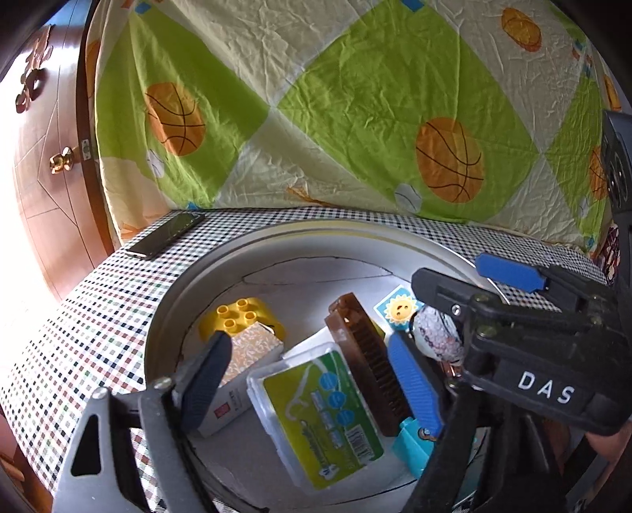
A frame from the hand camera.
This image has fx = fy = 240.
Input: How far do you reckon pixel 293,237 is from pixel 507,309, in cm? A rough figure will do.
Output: 22
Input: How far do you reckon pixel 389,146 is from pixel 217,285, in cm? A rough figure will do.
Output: 34
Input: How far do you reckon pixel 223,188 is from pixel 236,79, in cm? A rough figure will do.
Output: 21
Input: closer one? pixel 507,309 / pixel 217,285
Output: pixel 507,309
